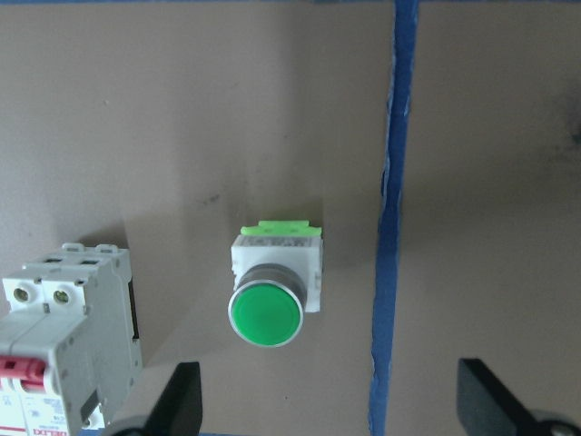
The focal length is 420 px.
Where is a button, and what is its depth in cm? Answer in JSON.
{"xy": [269, 290], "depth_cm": 14.7}
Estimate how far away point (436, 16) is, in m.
0.17
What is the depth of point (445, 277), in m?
0.21
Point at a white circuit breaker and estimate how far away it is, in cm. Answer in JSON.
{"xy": [64, 340], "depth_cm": 16.4}
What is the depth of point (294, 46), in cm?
17.9
